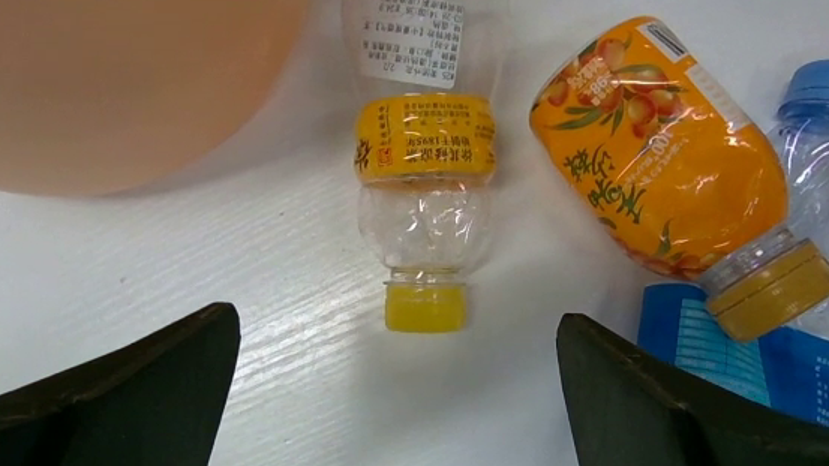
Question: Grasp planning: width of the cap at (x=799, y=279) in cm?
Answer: 1.9 cm

